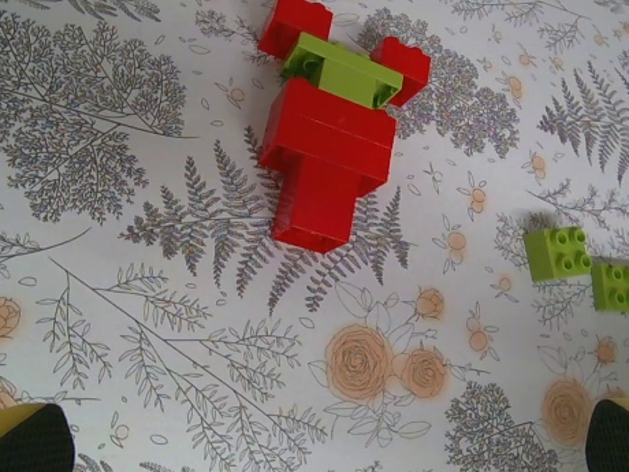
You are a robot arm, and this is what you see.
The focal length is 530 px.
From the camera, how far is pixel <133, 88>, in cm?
Around 27.3 cm.

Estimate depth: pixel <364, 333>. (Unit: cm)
Around 29.2 cm.

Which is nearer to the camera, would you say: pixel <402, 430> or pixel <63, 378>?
Pixel <63, 378>.

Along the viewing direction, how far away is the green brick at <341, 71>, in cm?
Around 28.4 cm.

